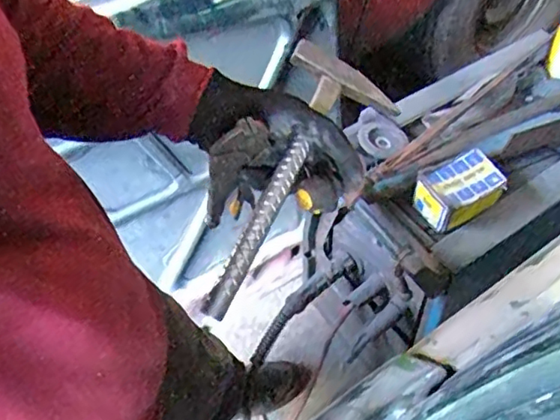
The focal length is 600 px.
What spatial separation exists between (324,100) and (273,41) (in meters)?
0.61

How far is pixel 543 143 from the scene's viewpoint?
1007 mm

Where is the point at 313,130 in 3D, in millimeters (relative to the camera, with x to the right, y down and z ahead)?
(32, -75, 560)

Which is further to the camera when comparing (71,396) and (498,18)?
(498,18)

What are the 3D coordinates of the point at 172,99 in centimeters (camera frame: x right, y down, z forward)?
(-9.7, -9.9, 54.3)

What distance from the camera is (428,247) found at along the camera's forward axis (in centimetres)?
91.9

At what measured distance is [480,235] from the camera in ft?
2.92

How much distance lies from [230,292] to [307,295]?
0.65m

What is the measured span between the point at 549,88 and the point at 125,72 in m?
0.84

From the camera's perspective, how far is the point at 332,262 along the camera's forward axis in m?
1.31

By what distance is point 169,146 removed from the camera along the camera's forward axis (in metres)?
1.25

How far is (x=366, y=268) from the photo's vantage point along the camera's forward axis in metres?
1.20

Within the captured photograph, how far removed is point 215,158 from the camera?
0.55m

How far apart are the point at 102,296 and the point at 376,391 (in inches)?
7.49

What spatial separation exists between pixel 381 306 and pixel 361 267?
0.09 metres

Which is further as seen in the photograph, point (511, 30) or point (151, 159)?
point (511, 30)

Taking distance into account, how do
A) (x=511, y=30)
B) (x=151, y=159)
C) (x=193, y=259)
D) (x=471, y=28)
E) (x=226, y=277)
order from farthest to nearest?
(x=511, y=30) → (x=471, y=28) → (x=193, y=259) → (x=151, y=159) → (x=226, y=277)

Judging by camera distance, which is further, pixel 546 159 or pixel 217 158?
pixel 546 159

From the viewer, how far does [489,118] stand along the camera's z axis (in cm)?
103.0

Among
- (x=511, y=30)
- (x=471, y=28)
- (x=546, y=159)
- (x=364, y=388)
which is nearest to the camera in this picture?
(x=364, y=388)

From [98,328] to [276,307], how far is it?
1.24m

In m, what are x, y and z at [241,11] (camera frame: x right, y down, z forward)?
(-0.070, -0.367, 1.112)

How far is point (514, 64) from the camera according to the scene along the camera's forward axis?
1.17m
